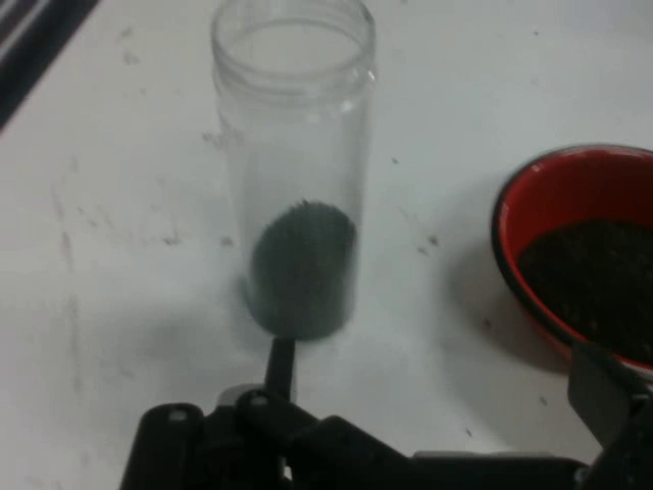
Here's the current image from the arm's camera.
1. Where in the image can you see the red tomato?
Not found.
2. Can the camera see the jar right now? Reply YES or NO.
YES.
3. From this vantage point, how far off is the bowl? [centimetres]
35.3 centimeters.
